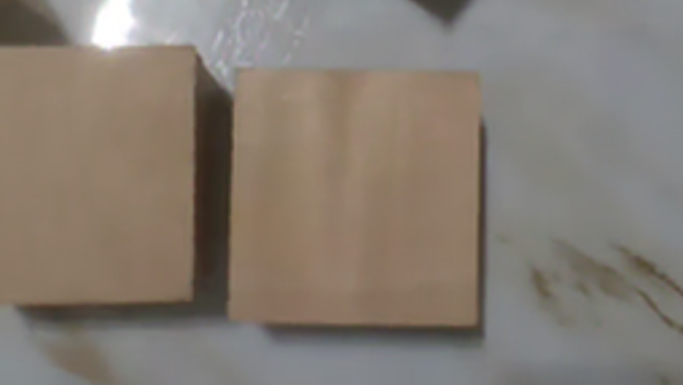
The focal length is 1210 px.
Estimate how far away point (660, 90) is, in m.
0.347
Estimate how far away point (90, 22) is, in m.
0.344
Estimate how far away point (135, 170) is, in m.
0.284
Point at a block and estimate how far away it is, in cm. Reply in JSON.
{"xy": [358, 141], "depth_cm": 28.6}
